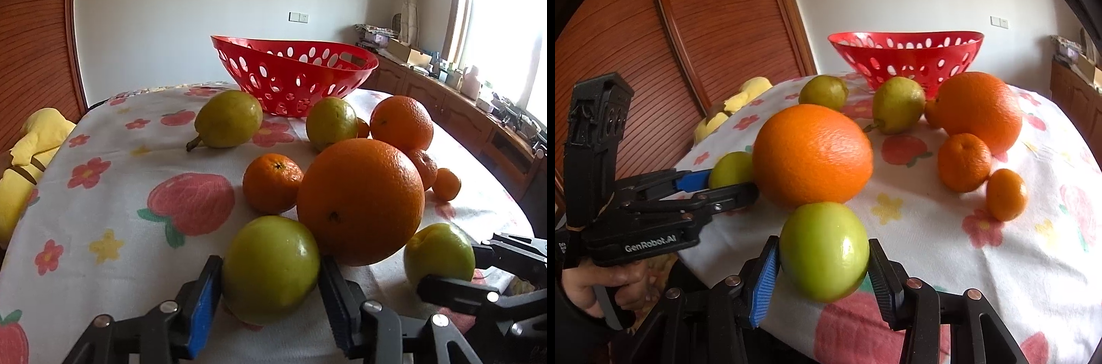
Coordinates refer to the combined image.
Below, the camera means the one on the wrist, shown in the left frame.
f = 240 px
**In the real world, how wide is the green apple at (270, 264)?**
44 millimeters.

**Which is the far one, the big orange at (361, 201) or the flowered tablecloth at (101, 184)?**
The flowered tablecloth.

**Need depth of the red perforated basket at (235, 50) from the camera.**
217 millimeters.

